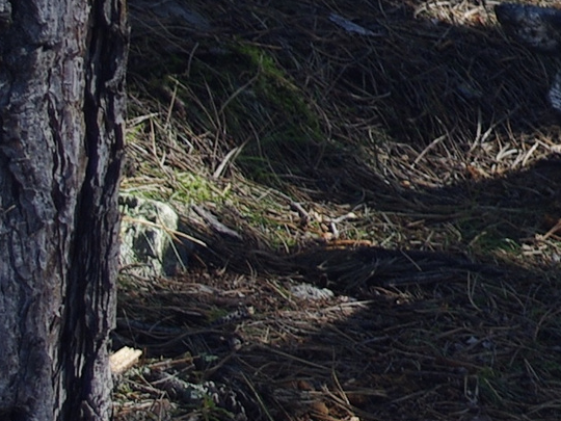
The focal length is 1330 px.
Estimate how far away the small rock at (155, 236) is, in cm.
341.4
